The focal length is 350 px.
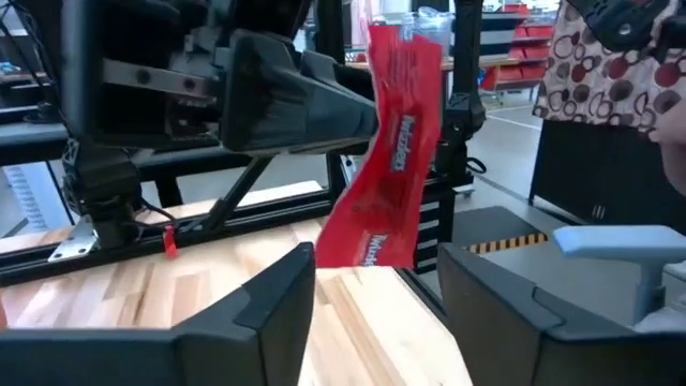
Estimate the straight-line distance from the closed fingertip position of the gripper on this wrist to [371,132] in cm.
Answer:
6.2

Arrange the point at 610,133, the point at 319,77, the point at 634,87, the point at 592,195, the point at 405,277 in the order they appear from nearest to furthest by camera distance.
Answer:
the point at 319,77 < the point at 405,277 < the point at 634,87 < the point at 610,133 < the point at 592,195

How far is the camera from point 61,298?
0.446 metres

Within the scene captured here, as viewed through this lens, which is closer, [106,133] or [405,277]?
[106,133]

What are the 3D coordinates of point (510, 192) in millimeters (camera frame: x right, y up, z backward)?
(1281, 29, -2690)

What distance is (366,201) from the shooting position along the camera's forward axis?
16.2 centimetres

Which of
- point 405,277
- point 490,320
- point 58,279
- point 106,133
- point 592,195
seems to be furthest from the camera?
point 592,195

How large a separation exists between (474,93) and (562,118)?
1.929 m

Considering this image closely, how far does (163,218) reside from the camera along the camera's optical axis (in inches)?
24.22

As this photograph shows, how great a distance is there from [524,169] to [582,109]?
3.360 ft

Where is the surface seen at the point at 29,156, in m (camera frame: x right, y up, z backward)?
(-0.715, 0.091, -0.776)

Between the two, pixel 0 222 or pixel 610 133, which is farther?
pixel 0 222

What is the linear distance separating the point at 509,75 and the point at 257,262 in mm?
5155

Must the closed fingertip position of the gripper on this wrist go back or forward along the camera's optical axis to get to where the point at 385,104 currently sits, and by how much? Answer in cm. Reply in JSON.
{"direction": "forward", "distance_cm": 3.6}

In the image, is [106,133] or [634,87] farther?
[634,87]

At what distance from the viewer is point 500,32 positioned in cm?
268.6

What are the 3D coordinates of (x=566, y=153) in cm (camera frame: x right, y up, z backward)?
(143.2, 27.5, -223.6)

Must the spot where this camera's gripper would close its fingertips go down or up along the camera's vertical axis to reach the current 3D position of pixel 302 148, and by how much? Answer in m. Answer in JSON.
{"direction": "up", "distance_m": 0.042}

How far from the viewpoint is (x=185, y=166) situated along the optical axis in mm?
861

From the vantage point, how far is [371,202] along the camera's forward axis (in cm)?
16.3

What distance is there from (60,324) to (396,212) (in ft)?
1.474

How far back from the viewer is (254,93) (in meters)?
0.170

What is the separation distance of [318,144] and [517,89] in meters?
5.395

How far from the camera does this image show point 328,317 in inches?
15.11

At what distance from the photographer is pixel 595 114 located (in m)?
1.988

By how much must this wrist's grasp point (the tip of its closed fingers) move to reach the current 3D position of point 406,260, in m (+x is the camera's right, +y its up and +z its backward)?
(0.021, -0.014, -0.069)

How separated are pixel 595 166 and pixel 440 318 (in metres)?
2.194
